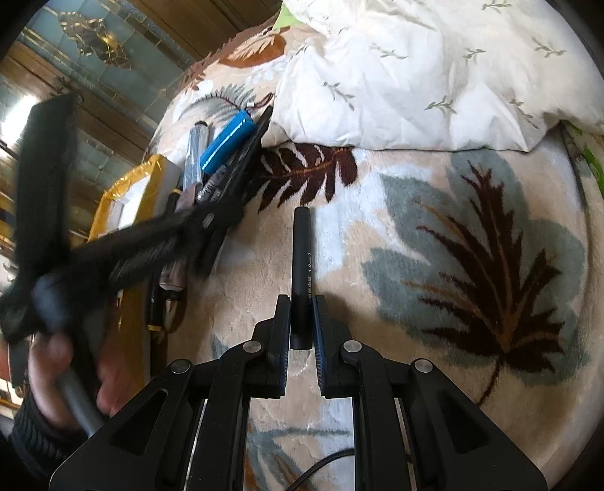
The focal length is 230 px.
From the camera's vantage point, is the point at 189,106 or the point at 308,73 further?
the point at 189,106

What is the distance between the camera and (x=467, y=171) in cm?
10.6

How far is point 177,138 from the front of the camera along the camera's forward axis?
0.943ft

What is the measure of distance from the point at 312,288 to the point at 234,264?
6.6cm

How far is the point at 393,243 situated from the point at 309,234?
1.91 inches

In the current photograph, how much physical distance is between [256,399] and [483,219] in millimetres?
167

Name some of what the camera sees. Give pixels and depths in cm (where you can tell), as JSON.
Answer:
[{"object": "yellow box", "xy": [121, 197], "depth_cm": 28.2}, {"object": "black pen", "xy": [302, 272], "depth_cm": 12.8}, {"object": "wooden cabinet", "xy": [94, 76]}, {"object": "white leaf-print pillow", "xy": [415, 72], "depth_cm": 8.8}, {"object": "battery pack", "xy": [228, 140], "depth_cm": 18.8}]

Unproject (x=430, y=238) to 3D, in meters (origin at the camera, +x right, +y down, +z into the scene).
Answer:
(0.066, -0.004, 0.107)

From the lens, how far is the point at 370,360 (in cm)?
7.2

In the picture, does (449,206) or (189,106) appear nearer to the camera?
(449,206)

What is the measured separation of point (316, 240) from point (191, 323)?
121 millimetres

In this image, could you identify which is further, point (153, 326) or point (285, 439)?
point (153, 326)

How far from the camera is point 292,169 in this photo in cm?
16.4

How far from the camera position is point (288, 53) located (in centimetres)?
22.9

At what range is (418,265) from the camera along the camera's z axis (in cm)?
10.6

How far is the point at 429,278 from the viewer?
0.333 feet

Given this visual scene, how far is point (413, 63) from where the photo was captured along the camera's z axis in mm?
87

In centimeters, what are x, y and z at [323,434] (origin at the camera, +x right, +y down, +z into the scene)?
(1.2, 10.3, 9.6)
